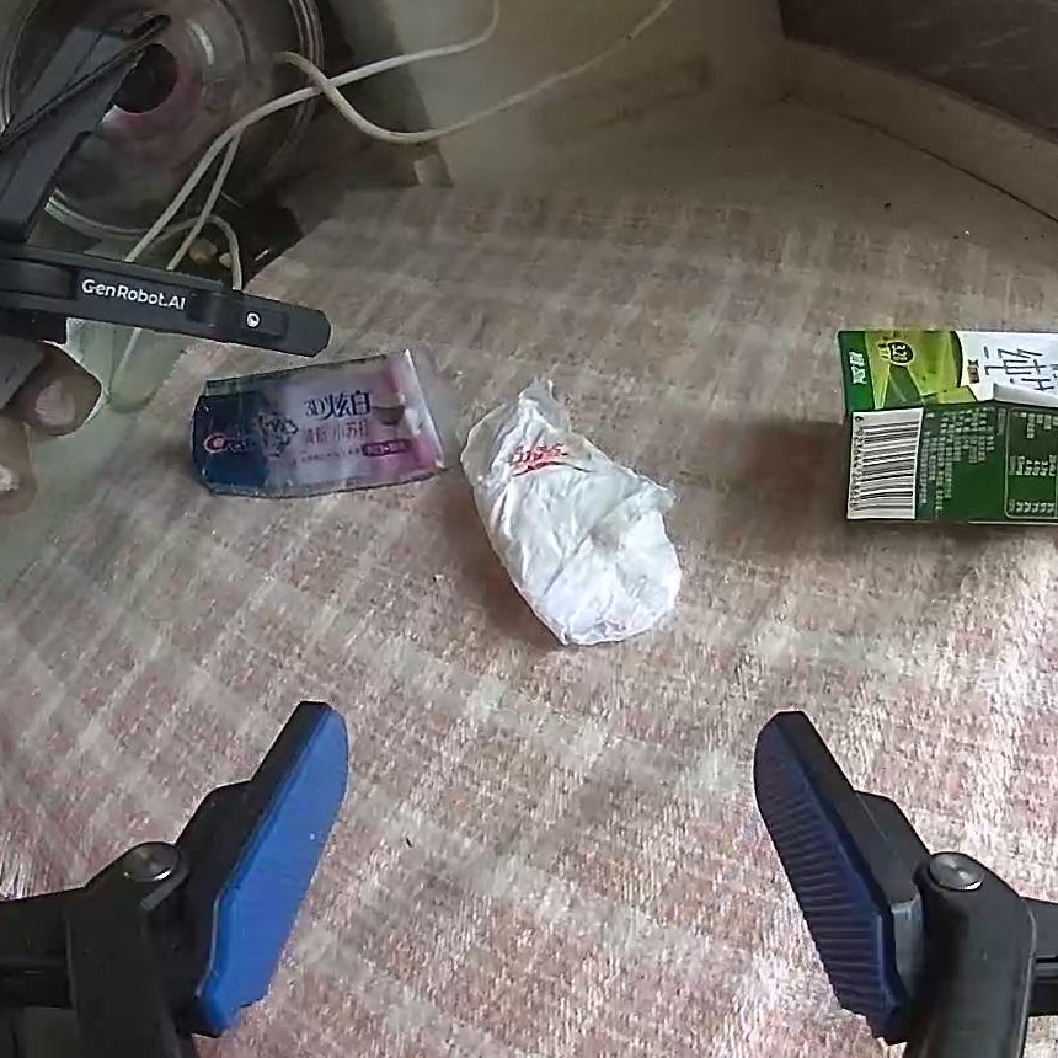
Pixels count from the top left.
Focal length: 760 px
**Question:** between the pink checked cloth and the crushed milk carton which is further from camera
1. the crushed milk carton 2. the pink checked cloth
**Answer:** 1.

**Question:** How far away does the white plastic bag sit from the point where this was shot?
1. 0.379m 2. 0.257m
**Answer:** 2.

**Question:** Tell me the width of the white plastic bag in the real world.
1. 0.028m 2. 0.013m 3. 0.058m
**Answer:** 3.

